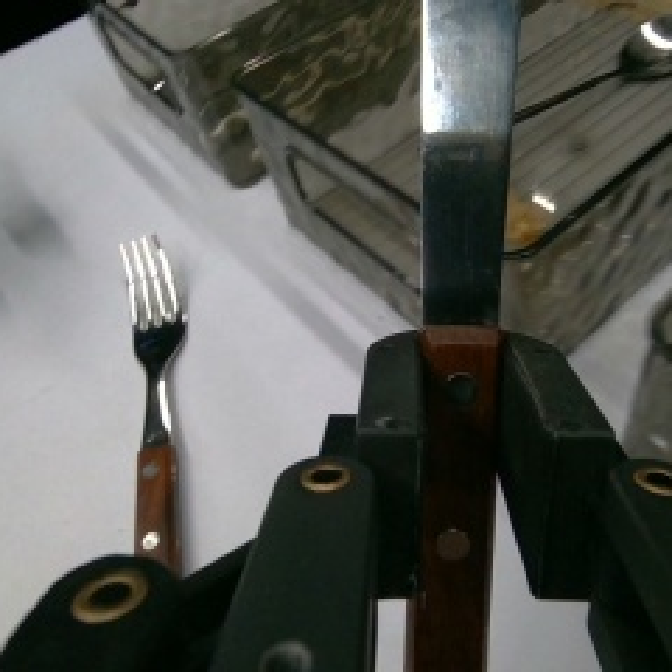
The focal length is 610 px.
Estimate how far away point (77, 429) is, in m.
0.244
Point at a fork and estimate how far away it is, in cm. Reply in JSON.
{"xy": [155, 306], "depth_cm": 27.8}
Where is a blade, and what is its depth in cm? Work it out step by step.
Position in the image: (469, 26)
Endpoints: (425, 160), (509, 164)
Span in the image = sqrt((509 - 425)^2 + (164 - 160)^2) = 84 px
Physical span: about 1.2 cm
Distance = focal length * physical span / span in the image = 610 * 1.2 / 84 = 8.7 cm
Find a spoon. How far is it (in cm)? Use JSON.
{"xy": [659, 49], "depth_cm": 31.1}
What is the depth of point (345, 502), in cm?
6.5
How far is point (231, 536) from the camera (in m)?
0.208
